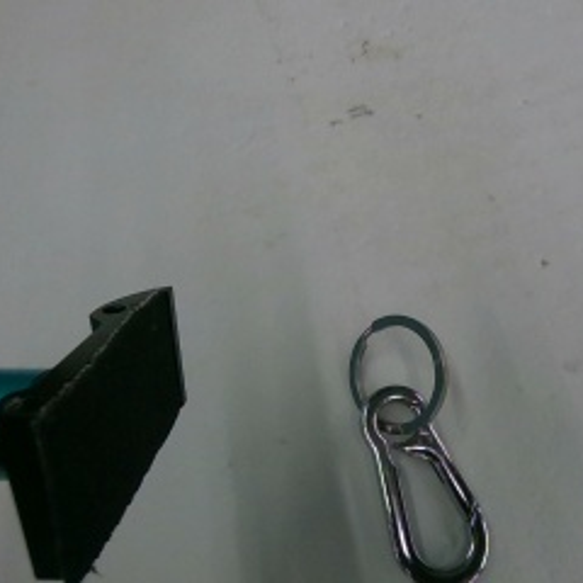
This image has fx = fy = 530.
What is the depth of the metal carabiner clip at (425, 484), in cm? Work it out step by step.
Actual size ≈ 1.9 cm
Edge pixels: (384, 496), (459, 475)
Apparent size = √((459 − 384)² + (496 − 475)²) = 78 px
Depth = focal length × actual size / apparent size = 530 × 1.9 / 78 = 12.9 cm
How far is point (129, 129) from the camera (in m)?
0.19
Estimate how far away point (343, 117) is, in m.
0.19
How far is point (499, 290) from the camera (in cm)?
15.4
